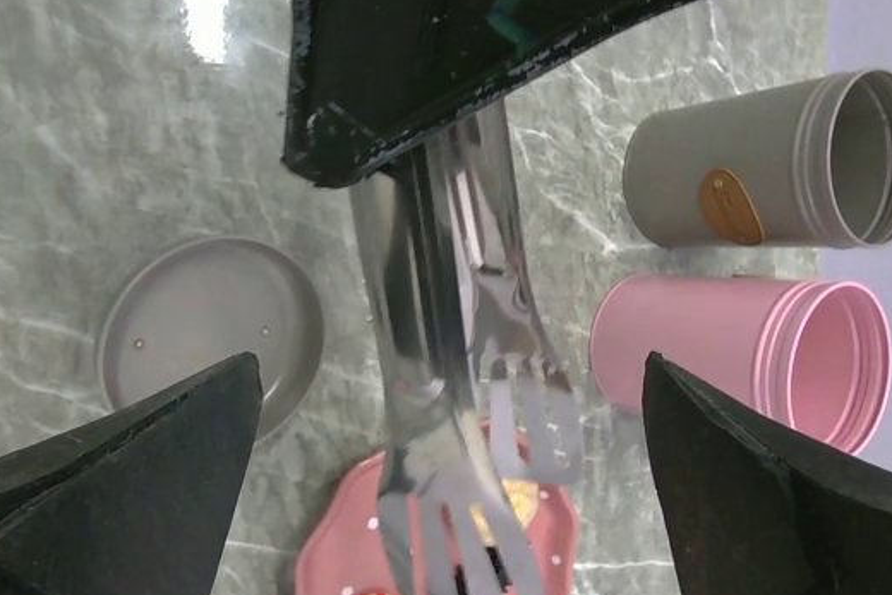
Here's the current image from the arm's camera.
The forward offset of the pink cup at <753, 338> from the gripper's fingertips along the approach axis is 0.139 m.
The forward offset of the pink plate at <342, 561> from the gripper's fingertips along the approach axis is 0.044 m.
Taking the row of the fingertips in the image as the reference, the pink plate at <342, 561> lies below it.
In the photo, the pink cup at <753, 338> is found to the right of the gripper.
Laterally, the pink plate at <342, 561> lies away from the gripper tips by 0.069 m left.
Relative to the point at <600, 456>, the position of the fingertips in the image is higher.
